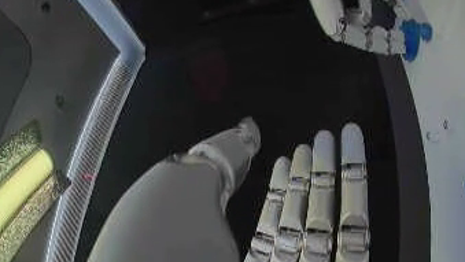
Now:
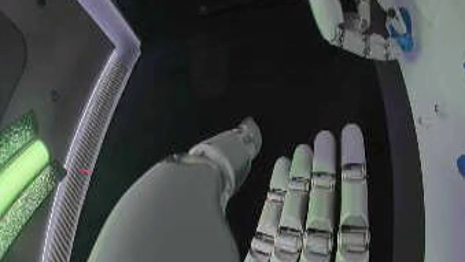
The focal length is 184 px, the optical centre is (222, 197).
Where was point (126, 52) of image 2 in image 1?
[130, 58]
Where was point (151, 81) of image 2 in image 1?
[155, 87]
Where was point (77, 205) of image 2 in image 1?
[80, 213]
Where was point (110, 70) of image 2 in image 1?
[114, 76]
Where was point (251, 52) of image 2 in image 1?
[255, 58]
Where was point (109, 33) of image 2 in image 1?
[113, 39]
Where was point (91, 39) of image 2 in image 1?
[94, 44]
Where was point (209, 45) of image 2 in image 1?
[212, 51]
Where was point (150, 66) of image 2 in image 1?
[153, 72]
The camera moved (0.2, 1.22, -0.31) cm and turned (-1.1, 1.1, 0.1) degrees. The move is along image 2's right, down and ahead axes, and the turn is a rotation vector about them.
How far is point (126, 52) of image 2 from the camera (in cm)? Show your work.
Match in image 1: (130, 58)
Lens distortion: too large to triangulate
Depth ≈ 132.4 cm
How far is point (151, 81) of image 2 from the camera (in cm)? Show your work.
Match in image 1: (155, 87)
Lens distortion: too large to triangulate
Depth ≈ 120.4 cm
